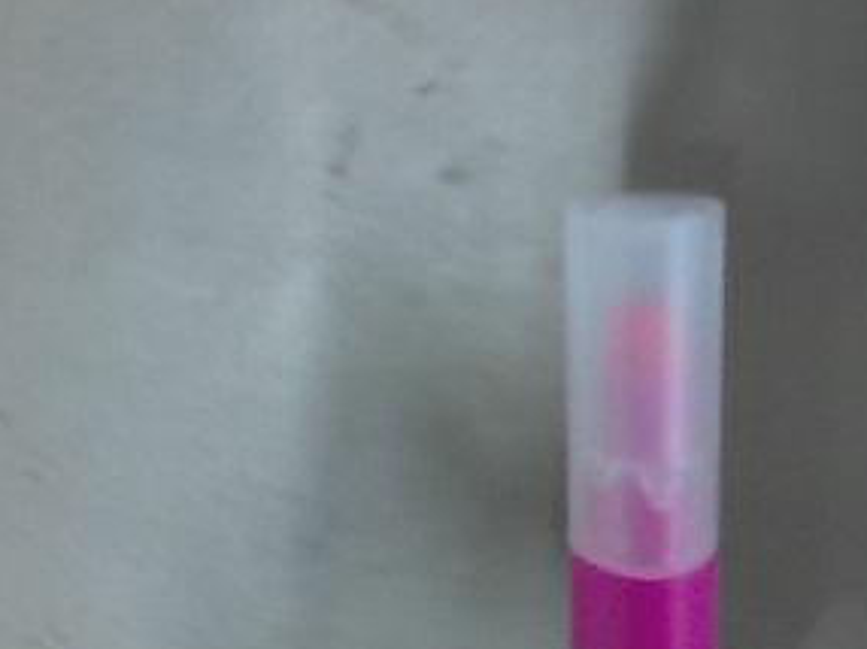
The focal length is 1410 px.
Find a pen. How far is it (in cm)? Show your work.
Position in the image: (641, 253)
Endpoints: (574, 614), (716, 614)
Size in pixels = 716 - 574 = 142 px
Physical size ≈ 1.5 cm
Distance = focal length · physical size / size in pixels = 1410 · 1.5 / 142 = 14.9 cm
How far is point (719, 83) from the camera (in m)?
0.168
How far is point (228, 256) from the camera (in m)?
0.175
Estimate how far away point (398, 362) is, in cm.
17.7
